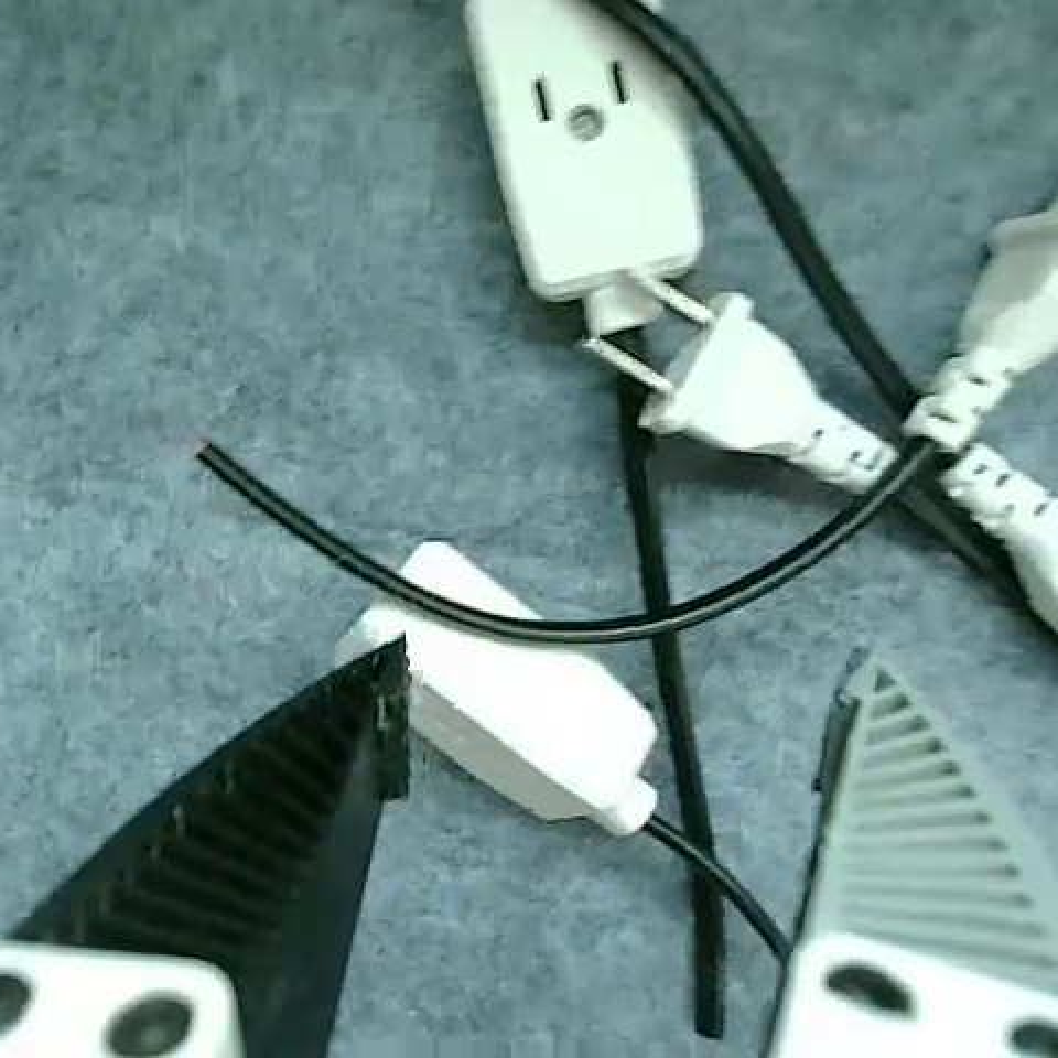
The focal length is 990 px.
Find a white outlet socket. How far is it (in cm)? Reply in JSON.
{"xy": [583, 144], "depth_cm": 15.2}
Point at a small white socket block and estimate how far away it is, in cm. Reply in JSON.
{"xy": [514, 706], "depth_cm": 15.8}
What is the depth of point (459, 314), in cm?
17.4
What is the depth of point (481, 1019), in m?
0.187
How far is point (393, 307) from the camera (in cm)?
17.5
